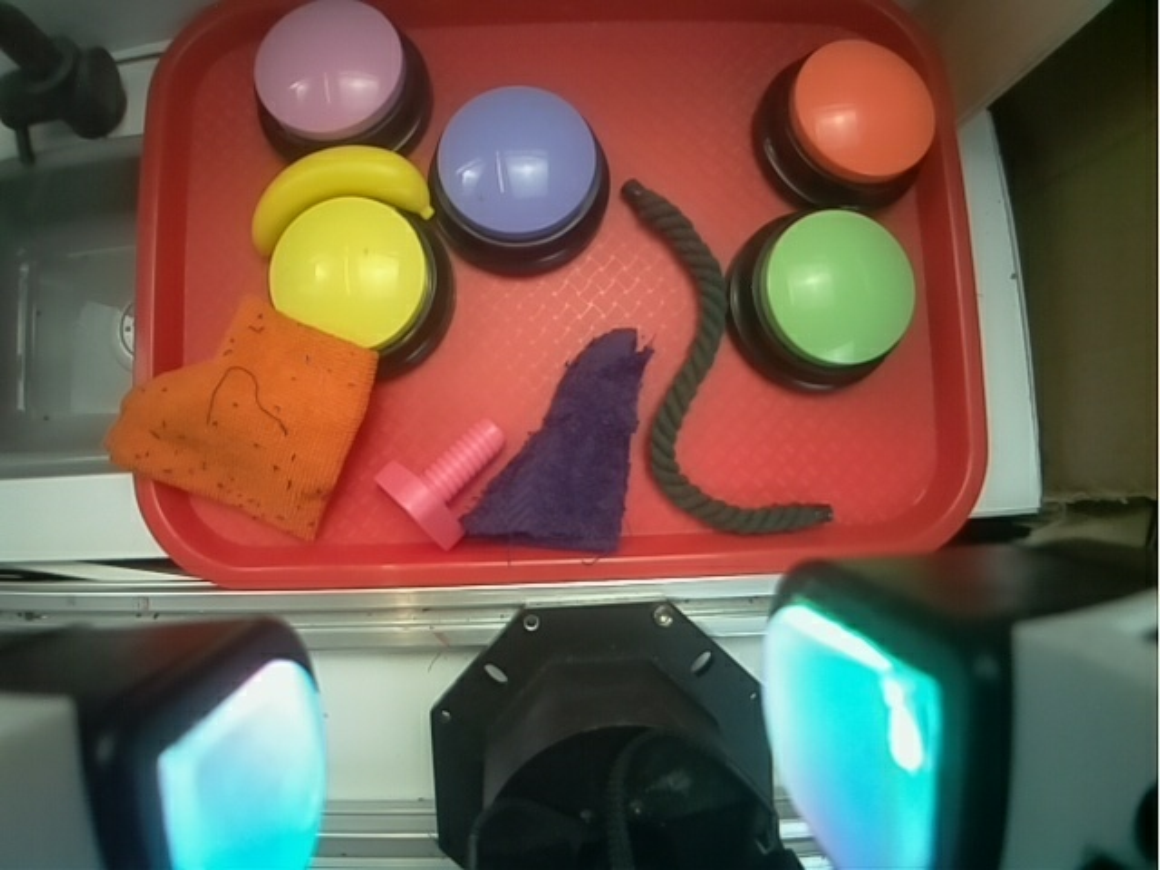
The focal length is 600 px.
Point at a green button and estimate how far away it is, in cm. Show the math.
Location: (840, 276)
Edges: (783, 233), (893, 344)
Apparent span = √((893 - 783)² + (344 - 233)²) = 156 px
Physical span ≈ 7.1 cm
Depth = focal length · physical span / apparent span = 600 · 7.1 / 156 = 27.3 cm
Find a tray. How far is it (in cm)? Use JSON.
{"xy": [666, 77], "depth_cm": 30.1}
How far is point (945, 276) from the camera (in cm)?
29.1
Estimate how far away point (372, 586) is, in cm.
27.6
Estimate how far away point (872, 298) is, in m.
0.264
